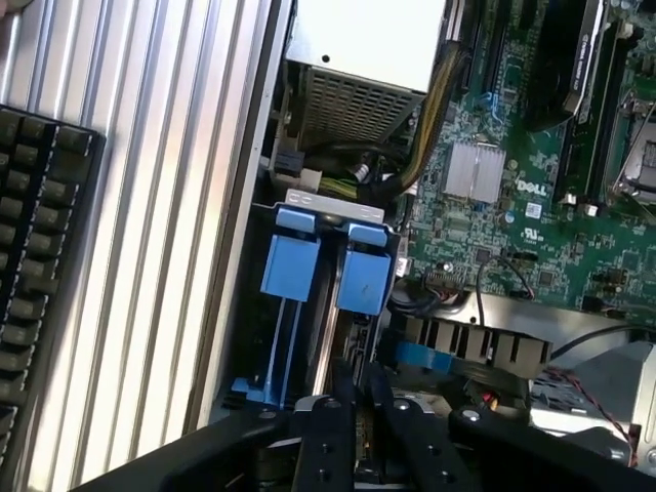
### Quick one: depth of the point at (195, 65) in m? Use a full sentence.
The depth of the point at (195, 65) is 0.329 meters.

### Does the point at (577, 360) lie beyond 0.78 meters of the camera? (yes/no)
No

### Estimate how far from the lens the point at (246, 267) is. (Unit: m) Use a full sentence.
By my estimate, the point at (246, 267) is 0.182 meters from the camera.

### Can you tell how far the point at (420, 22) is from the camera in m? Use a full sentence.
The point at (420, 22) appears at a camera distance of 0.171 meters.

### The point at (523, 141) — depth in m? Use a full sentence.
In camera coordinates, the point at (523, 141) has a depth of 0.331 meters.

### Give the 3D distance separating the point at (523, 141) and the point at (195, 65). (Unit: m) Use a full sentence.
The Euclidean distance from the point at (523, 141) to the point at (195, 65) measures 0.277 meters.

